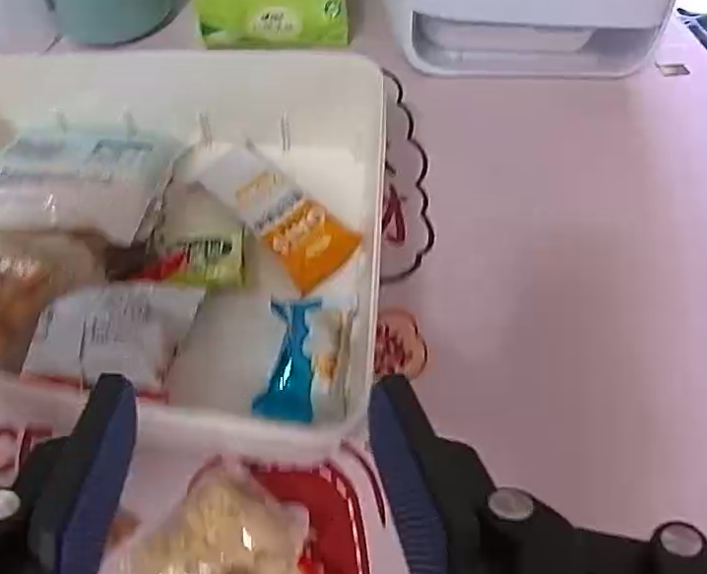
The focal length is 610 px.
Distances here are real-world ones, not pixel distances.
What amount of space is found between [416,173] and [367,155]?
57mm

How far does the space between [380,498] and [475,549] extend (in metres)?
0.247

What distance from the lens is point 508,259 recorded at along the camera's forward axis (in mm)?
394

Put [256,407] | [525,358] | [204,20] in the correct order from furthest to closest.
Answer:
[204,20] > [525,358] > [256,407]

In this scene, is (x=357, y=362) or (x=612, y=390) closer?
(x=357, y=362)

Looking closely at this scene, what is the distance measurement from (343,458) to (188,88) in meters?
0.262

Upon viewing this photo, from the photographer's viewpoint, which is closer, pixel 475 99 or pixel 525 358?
pixel 525 358

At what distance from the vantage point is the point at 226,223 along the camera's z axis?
1.259 ft

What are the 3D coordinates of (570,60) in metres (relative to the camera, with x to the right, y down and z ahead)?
(0.197, -0.190, 0.477)

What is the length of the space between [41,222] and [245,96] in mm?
161

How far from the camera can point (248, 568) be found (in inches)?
10.41

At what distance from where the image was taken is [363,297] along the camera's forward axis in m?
0.306

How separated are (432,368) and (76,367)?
0.199m

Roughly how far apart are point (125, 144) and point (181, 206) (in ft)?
0.208

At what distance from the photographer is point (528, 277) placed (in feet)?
1.270

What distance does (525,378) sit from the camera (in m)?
0.351

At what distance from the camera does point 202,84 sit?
1.257 ft

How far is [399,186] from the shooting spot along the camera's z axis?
0.422m

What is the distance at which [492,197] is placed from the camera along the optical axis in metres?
0.421

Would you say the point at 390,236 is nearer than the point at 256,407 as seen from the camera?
No

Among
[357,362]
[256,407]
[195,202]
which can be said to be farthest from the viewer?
[195,202]

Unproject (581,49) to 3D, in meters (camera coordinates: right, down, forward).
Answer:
(0.205, -0.197, 0.468)

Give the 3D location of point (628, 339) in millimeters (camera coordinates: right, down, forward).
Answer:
(182, 37, 366)
